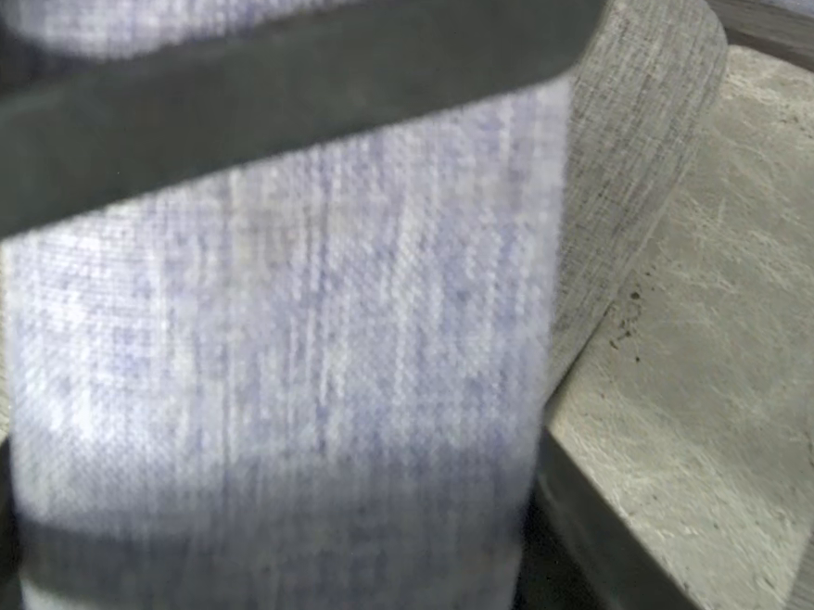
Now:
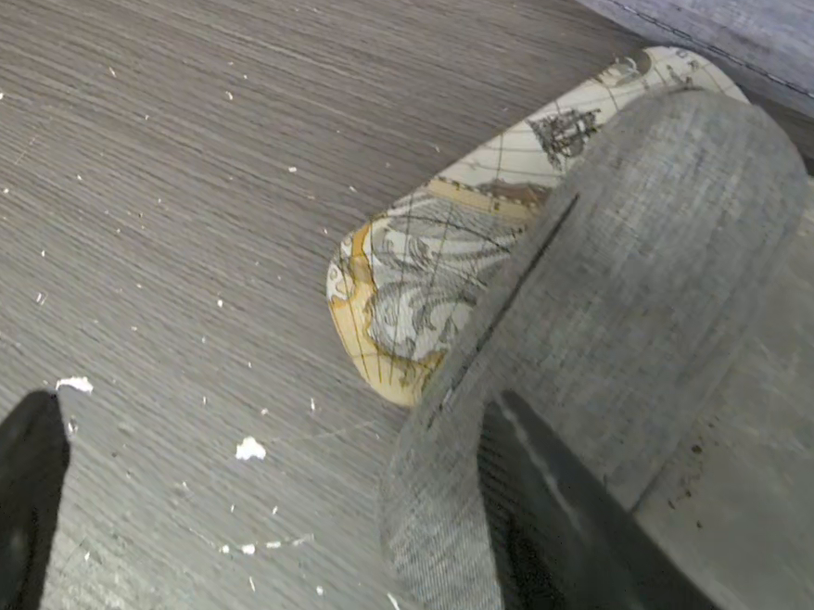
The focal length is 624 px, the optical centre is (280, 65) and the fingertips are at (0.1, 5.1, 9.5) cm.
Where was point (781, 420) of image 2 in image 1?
[709, 262]
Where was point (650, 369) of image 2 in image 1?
[587, 224]
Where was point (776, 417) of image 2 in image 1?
[705, 260]
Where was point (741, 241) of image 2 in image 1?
[664, 102]
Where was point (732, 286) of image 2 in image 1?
[659, 144]
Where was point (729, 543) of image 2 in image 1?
[664, 372]
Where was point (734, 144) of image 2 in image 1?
[656, 13]
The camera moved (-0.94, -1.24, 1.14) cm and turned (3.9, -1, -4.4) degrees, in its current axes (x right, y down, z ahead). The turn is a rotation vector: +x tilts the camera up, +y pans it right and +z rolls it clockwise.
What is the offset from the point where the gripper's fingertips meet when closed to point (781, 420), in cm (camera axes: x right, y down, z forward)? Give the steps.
Match in image 1: (709, 262)
Lens distortion: small, but non-square pixels can throw off triangulation
Estimated depth ≈ 16.2 cm
Right of the camera ≈ 13.1 cm
Down from the camera ≈ 8.6 cm
Offset = (right, down, depth) − fingertips = (13.1, 8.6, 16.2) − (0.1, 5.1, 9.5) = (13.0, 3.5, 6.7) cm
Would closing now pinch that exact spot? no
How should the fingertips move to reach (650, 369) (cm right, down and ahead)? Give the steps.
Match in image 1: (587, 224)
Lens distortion: small, but non-square pixels can throw off triangulation
Estimated depth ≈ 15.7 cm
Right of the camera ≈ 9.4 cm
Down from the camera ≈ 7.2 cm
Offset = (right, down, depth) − fingertips = (9.4, 7.2, 15.7) − (0.1, 5.1, 9.5) = (9.3, 2.1, 6.2) cm
Would closing now pinch that exact spot? no
